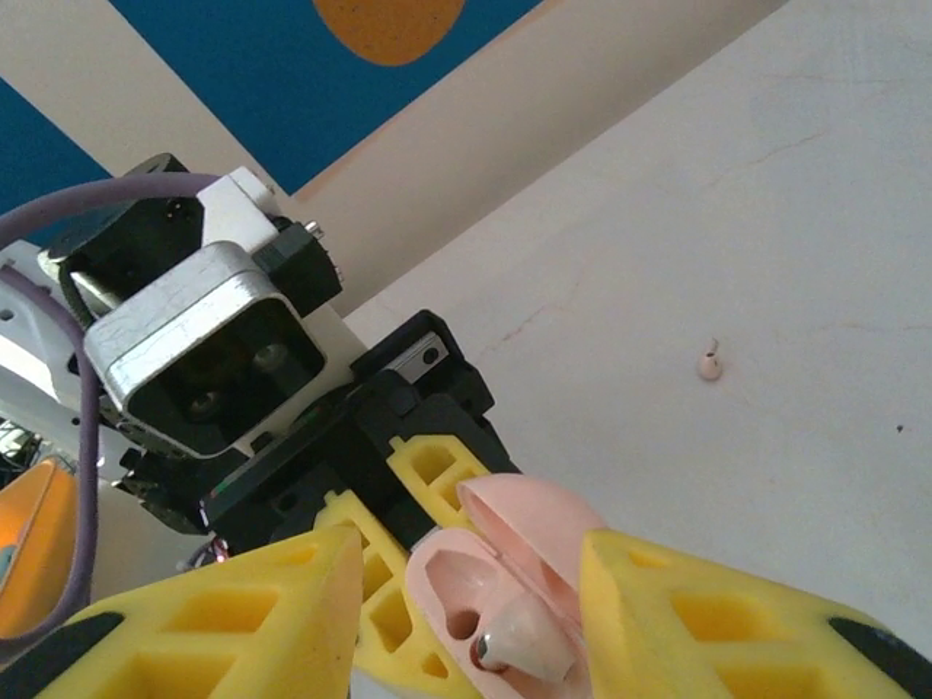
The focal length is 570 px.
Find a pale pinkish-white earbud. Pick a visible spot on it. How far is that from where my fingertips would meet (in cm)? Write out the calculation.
Where the fingertips would meet: at (471, 554), depth ~ 9.4 cm
Pale pinkish-white earbud: at (522, 640), depth ~ 10.9 cm
Ahead = object depth - fingertip depth = 10.9 - 9.4 = 1.5 cm
Right of the fingertips ~ 1.0 cm
Down from the fingertips ~ 2.2 cm
Straight-line distance = sqrt(ahead**2 + right**2 + down**2) = sqrt(1.5**2 + 1.0**2 + 2.2**2) = 2.8 cm
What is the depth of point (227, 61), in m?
0.544
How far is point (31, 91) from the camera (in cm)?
51.5
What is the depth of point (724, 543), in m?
0.292
